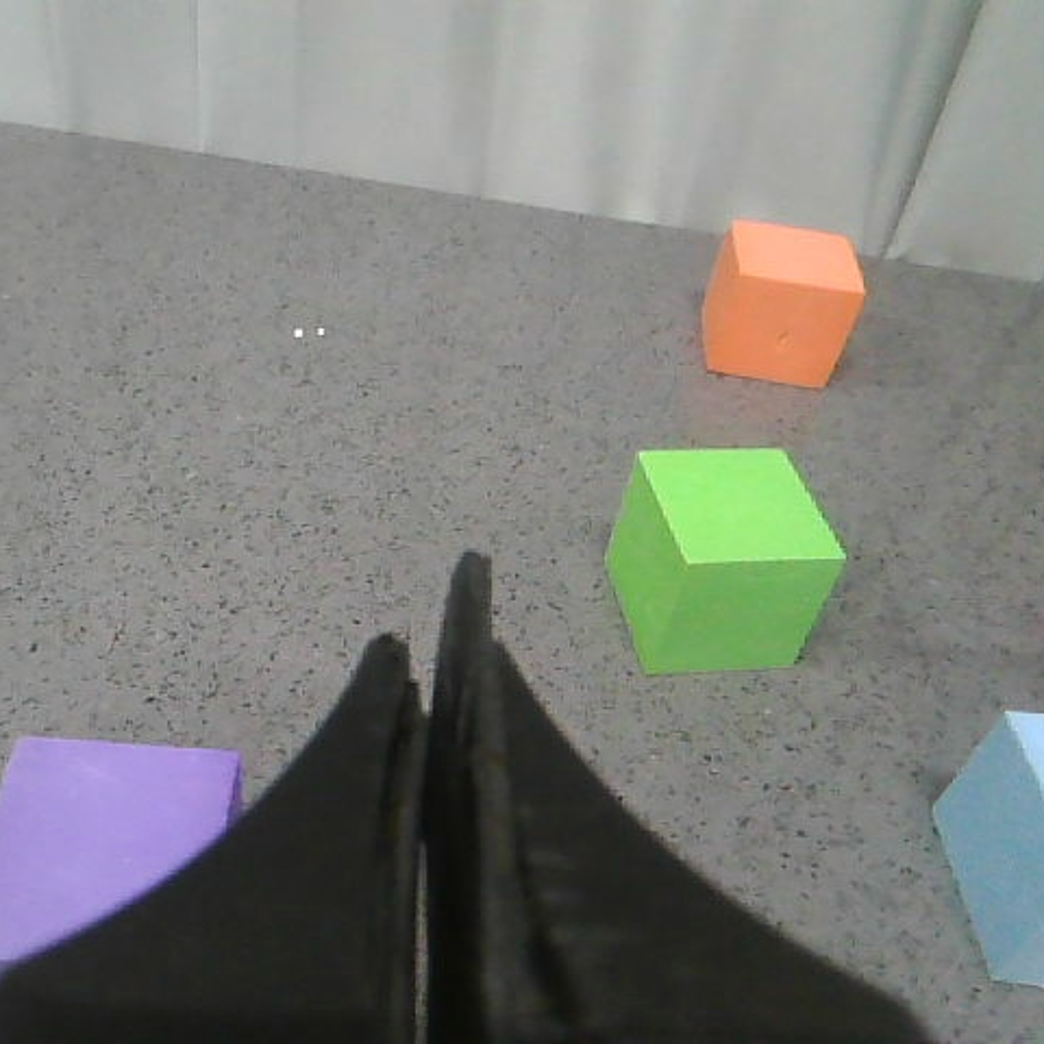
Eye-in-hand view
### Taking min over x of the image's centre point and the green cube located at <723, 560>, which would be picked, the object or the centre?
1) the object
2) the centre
2

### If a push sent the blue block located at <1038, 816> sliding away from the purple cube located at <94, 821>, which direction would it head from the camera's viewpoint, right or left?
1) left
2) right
2

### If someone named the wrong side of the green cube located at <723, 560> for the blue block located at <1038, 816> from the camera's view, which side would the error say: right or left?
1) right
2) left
2

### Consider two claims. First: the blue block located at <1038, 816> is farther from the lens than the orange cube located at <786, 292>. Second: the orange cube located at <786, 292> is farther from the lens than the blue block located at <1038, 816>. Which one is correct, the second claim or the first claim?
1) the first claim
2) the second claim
2

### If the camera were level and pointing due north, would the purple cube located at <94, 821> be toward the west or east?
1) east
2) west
2

